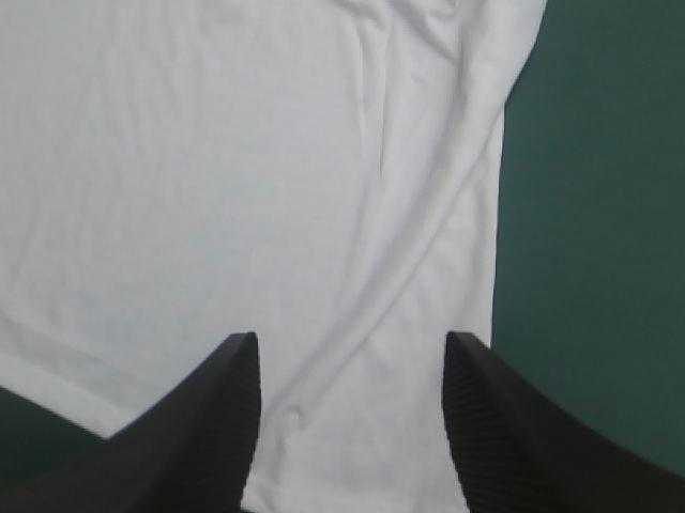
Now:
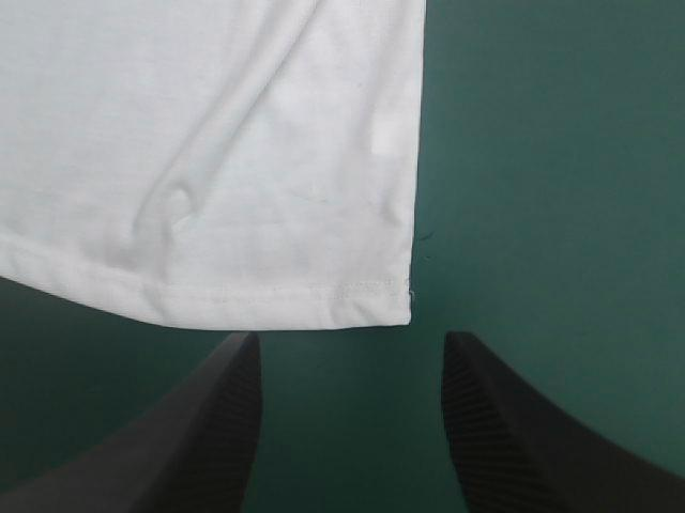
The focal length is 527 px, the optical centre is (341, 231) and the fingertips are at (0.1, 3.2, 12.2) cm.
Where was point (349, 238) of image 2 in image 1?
[427, 464]
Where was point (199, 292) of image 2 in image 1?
[302, 495]
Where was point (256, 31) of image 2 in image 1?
[361, 287]
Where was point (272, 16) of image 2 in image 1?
[374, 279]
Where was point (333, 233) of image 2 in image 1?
[414, 457]
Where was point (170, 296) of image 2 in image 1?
[279, 496]
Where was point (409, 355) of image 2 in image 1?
out of view
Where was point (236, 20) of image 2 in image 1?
[346, 277]
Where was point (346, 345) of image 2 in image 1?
out of view
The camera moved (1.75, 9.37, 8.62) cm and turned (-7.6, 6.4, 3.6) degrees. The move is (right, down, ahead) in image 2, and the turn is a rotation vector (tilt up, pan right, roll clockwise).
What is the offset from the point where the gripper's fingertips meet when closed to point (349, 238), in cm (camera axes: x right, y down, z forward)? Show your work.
In image 1: (427, 464)
Lens distortion: small
With the camera's turn undone = (427, 464) rotated by (7.6, -6.4, -3.6) degrees = (376, 379)
Shift in y = 379 - 238 = 141 px
Pixels from centre = 379 - 231 = 148 px
Depth = (focal length * move down - pixels from centre * move ahead) / shift = (527 * 9.37 - 148 * 8.62) / 141 = (4937.99 - 1275.76) / 141 = 3662.23 / 141 = 26.0 cm
Right of the camera = (x - centre x) * depth / focal length = (349 - 341) * 26.0 / 527 = 0.4 cm
Down from the camera = (y - centre y) * depth / focal length = (238 - 231) * 26.0 / 527 = 0.3 cm
Offset = (right, down, depth) - fingertips = (0.4, 0.3, 26.0) - (0.1, 3.2, 12.2) = (0.3, -2.9, 13.8) cm
If I closed now, would that point be between the fingertips? no
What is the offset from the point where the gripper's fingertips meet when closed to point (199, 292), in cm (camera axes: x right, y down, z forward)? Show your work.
In image 1: (302, 495)
Lens distortion: small
With the camera's turn undone = (302, 495) rotated by (7.6, -6.4, -3.6) degrees = (260, 419)
Shift in y = 419 - 292 = 127 px
Pixels from centre = 419 - 231 = 188 px
Depth = (focal length * move down - pixels from centre * move ahead) / shift = (527 * 9.37 - 188 * 8.62) / 127 = (4937.99 - 1620.56) / 127 = 3317.43 / 127 = 26.1 cm
Right of the camera = (x - centre x) * depth / focal length = (199 - 341) * 26.1 / 527 = -7.0 cm
Down from the camera = (y - centre y) * depth / focal length = (292 - 231) * 26.1 / 527 = 3.0 cm
Offset = (right, down, depth) - fingertips = (-7.0, 3.0, 26.1) - (0.1, 3.2, 12.2) = (-7.1, -0.2, 13.9) cm
If I closed now, would that point be between the fingertips? no
